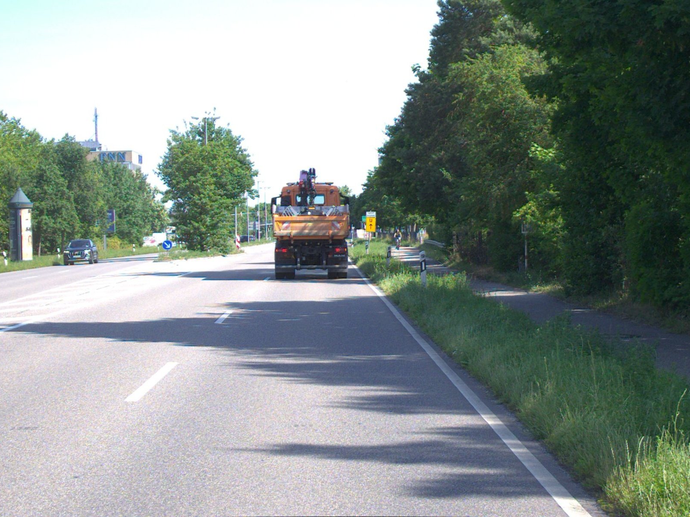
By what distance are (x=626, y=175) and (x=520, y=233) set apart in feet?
56.9

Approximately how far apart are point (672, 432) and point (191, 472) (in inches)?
118

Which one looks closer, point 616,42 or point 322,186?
point 616,42

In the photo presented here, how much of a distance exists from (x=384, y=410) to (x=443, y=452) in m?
2.40

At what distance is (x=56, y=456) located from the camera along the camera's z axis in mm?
9898

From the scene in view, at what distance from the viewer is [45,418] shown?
12.0 m

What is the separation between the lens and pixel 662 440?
28.0 feet

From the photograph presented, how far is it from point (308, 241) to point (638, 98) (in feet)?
93.4

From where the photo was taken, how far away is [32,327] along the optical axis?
23539 mm

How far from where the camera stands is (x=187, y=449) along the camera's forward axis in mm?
10356

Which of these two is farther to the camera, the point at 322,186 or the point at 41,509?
the point at 322,186

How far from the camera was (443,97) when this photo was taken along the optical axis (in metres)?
52.0

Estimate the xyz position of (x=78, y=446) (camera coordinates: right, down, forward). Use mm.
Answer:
(-1878, 1320, 10411)

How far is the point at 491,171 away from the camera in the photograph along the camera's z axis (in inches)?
1779

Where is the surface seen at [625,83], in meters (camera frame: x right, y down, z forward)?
(4.29, -2.66, 22.59)

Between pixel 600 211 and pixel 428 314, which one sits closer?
pixel 428 314

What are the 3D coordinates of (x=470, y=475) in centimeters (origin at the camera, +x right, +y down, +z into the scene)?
(78, 134, 919)

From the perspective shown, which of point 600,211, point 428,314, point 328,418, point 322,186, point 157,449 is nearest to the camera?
point 157,449

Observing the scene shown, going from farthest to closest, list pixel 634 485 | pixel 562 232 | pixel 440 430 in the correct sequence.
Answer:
1. pixel 562 232
2. pixel 440 430
3. pixel 634 485

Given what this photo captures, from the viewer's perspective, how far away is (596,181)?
1210 inches

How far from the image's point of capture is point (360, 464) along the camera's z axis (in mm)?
9622

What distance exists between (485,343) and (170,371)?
3.55 metres

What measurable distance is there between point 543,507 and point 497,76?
3776 cm
